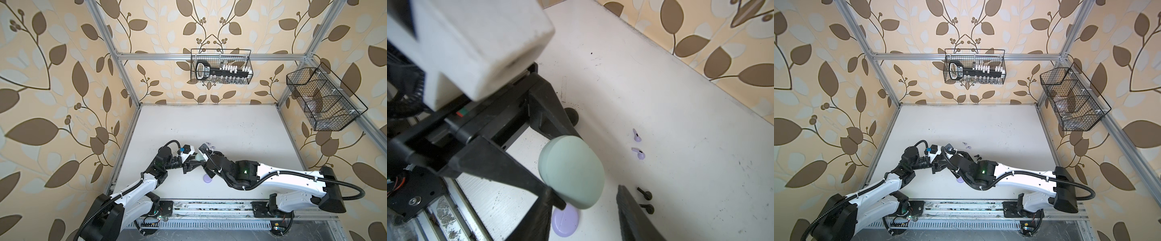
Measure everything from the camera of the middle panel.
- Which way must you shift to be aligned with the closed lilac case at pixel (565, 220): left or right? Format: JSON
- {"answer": "left"}
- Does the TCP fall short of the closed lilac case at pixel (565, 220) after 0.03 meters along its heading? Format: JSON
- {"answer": true}
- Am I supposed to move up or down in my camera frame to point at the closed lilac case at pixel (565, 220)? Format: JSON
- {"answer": "down"}
